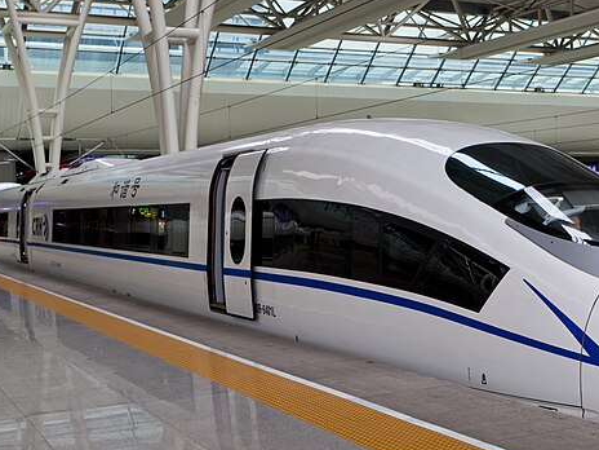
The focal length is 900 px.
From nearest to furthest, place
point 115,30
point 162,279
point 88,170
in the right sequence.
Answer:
point 162,279 < point 88,170 < point 115,30

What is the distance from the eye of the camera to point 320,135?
9296 mm

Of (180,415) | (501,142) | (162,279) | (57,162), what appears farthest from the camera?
(57,162)

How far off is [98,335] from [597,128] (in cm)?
4070

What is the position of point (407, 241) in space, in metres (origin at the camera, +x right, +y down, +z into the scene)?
(0.89, 0.13, 7.44)

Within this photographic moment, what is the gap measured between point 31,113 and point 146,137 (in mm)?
12222

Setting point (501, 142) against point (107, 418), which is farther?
point (501, 142)

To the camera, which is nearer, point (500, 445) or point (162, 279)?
point (500, 445)

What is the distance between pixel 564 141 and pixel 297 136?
4316 centimetres

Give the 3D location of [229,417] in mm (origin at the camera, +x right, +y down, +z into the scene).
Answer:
(-463, 1272, 6064)

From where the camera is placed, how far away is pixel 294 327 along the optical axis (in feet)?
30.0

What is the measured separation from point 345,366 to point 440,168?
1837 millimetres

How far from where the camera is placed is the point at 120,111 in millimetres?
38165

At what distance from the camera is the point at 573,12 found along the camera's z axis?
28947 mm

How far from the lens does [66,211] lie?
60.3ft

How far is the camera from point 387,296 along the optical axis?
757 cm

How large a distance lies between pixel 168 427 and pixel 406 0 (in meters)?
17.3

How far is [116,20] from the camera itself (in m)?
33.5

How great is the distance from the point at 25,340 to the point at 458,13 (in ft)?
77.7

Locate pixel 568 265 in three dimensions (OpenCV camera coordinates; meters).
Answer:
(1.89, 0.29, 6.23)

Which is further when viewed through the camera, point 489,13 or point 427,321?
point 489,13

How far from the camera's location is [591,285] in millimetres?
6041

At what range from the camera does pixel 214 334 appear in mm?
9884
